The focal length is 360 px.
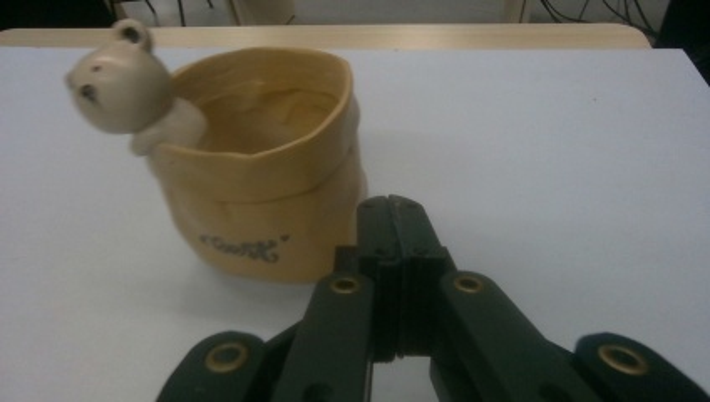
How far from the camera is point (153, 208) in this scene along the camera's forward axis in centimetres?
20.8

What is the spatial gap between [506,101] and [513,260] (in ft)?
0.41

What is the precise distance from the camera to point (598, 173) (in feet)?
0.61

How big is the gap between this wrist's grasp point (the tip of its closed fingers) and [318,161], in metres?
0.03

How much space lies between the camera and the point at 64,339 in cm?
15.9

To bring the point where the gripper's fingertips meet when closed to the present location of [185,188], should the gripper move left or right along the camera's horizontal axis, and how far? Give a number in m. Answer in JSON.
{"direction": "left", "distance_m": 0.065}

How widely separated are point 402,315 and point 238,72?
0.406 ft

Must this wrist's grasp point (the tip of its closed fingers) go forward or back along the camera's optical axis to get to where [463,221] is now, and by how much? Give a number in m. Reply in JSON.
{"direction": "forward", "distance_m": 0.063}

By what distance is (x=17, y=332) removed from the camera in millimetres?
164

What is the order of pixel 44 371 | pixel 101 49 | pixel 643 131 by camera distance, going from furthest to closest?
1. pixel 643 131
2. pixel 44 371
3. pixel 101 49

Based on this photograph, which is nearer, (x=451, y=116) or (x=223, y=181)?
(x=223, y=181)

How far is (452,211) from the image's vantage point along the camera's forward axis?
0.18 m

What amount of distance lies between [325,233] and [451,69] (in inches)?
7.69

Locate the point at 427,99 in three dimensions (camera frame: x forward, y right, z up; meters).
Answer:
(0.248, 0.051, 0.070)

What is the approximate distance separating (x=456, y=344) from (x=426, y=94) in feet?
0.71

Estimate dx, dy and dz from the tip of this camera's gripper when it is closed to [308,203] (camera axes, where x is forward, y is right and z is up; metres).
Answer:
(0.013, -0.024, 0.008)

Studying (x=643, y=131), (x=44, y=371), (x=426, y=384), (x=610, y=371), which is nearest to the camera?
(x=610, y=371)

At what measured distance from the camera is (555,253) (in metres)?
0.16

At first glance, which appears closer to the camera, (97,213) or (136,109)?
(136,109)

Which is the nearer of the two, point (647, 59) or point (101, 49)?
point (101, 49)

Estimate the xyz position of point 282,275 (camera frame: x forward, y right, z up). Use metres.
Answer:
(0.149, -0.029, -0.030)

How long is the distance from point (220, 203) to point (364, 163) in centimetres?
10.7

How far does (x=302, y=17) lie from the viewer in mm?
2125

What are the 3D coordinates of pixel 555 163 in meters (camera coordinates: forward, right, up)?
(0.195, 0.108, 0.021)

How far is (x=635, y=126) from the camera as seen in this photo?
0.677 feet

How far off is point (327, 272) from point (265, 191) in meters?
0.05

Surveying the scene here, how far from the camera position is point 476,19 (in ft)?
6.22
